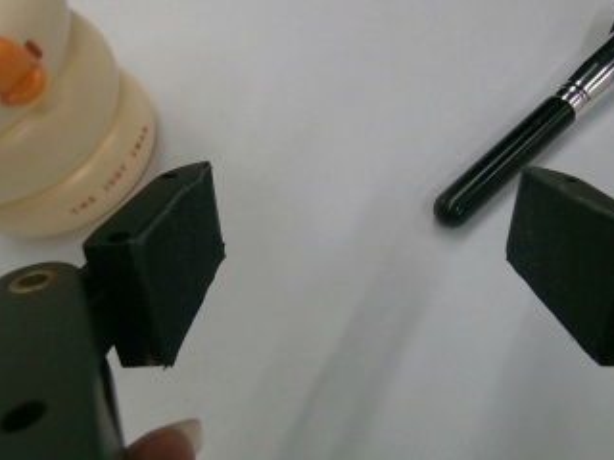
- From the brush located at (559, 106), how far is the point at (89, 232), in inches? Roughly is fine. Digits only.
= 9
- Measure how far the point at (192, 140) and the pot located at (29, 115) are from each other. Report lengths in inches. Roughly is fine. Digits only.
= 3
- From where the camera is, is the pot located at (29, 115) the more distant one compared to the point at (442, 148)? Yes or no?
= no
